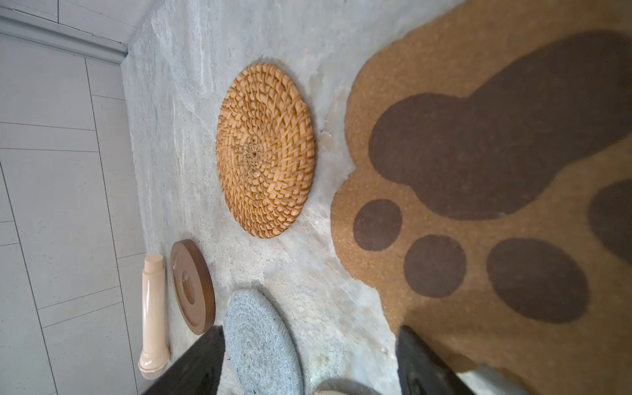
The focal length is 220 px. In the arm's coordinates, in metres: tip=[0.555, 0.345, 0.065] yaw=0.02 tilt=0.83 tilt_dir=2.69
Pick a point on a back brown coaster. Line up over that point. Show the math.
Back brown coaster: at (481, 206)
Where the gripper would land: (350, 304)
Error right in the image ≈ 0.053 m
Error up in the image ≈ 0.055 m
Image right, in the arm's axes = (cos(yaw), sin(yaw)) = (cos(0.02), sin(0.02)) = (1.000, 0.020)
Image up, in the arm's axes = (-sin(yaw), cos(yaw)) = (-0.020, 1.000)
Move = error right × image right + error up × image up = 0.053 × (1.000, 0.020) + 0.055 × (-0.020, 1.000) = (0.052, 0.056) m
Target = tip + move = (0.555, 0.345) + (0.052, 0.056) = (0.607, 0.401) m
Distance to move = √(0.052² + 0.056²) = 0.076 m
Lined up already (within 0.02 m)? 0.076 ≥ 0.02, so no
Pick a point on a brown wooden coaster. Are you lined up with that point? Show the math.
Brown wooden coaster: at (264, 145)
Where the gripper would land: (350, 304)
Error right in the image ≈ -0.062 m
Error up in the image ≈ 0.084 m
Image right, in the arm's axes = (cos(yaw), sin(yaw)) = (cos(0.02), sin(0.02)) = (1.000, 0.020)
Image up, in the arm's axes = (-sin(yaw), cos(yaw)) = (-0.020, 1.000)
Move = error right × image right + error up × image up = -0.062 × (1.000, 0.020) + 0.084 × (-0.020, 1.000) = (-0.064, 0.083) m
Target = tip + move = (0.555, 0.345) + (-0.064, 0.083) = (0.491, 0.428) m
Distance to move = √((-0.064)² + 0.083²) = 0.105 m
Lined up (within 0.02 m)? 0.105 ≥ 0.02, so no
